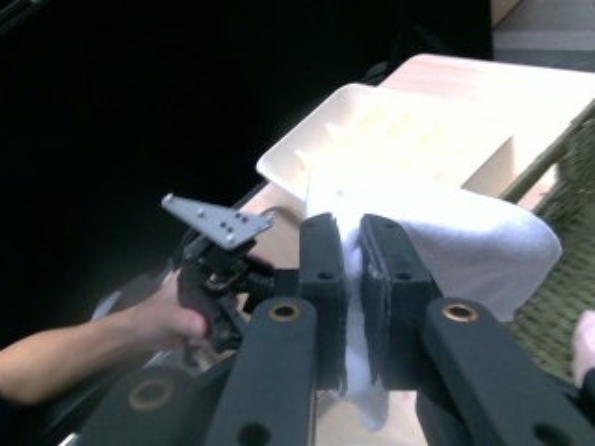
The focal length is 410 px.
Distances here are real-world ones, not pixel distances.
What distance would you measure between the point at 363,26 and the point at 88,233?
1.263m

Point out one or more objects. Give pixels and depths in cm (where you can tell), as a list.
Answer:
- cream divided organiser [383, 131]: 54.7 cm
- white sock [471, 240]

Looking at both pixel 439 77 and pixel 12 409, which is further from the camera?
pixel 439 77

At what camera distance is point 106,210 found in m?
1.313

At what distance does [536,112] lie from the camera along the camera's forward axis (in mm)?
495

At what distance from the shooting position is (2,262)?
3.954 ft

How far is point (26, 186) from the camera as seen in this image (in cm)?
116.5

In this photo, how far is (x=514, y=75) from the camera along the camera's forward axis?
0.560 metres

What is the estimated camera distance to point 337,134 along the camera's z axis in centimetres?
59.8

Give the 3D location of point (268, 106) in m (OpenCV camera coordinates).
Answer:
(-0.105, -0.429, 1.492)

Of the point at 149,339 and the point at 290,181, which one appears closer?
the point at 149,339

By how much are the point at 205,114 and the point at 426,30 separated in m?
0.904

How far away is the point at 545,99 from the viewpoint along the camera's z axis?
503mm

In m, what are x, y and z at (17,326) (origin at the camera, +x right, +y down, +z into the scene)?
(-0.881, 0.325, 1.296)

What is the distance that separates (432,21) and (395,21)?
0.529ft

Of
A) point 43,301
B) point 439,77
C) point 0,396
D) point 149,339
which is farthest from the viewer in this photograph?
point 43,301

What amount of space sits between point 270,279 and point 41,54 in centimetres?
105.8

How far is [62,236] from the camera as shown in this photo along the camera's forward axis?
126.9 cm
